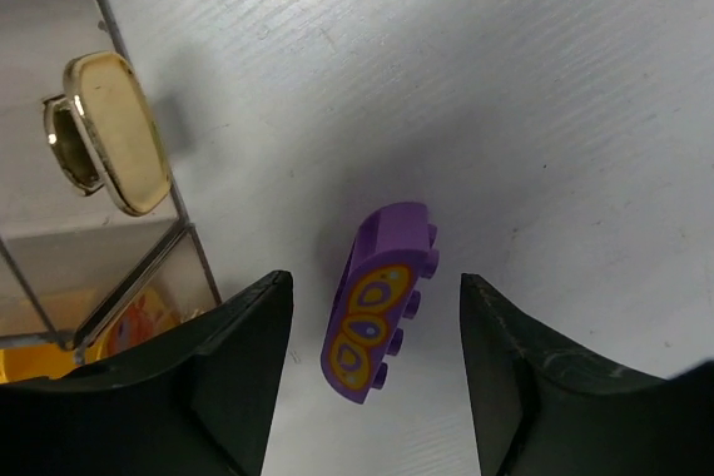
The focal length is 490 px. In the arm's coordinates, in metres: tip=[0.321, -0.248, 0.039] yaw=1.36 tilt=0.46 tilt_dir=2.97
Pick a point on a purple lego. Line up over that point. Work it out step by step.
Purple lego: pixel (393, 254)
Going straight down, the gripper lands at: (373, 284)
Gap right in the picture ≈ 0.006 m
Gap up in the picture ≈ 0.014 m
Picture right, in the arm's axes = (cos(yaw), sin(yaw)) = (cos(1.36), sin(1.36)) = (0.209, 0.978)
Picture up, in the arm's axes = (-sin(yaw), cos(yaw)) = (-0.978, 0.209)
Move = gap right × picture right + gap up × picture up = 0.006 × (0.209, 0.978) + 0.014 × (-0.978, 0.209) = (-0.012, 0.009) m
Target = tip + move = (0.321, -0.248) + (-0.012, 0.009) = (0.309, -0.239) m
Distance to move = √((-0.012)² + 0.009²) = 0.015 m
Lined up before the move (within 0.02 m)? 0.015 < 0.02, so yes
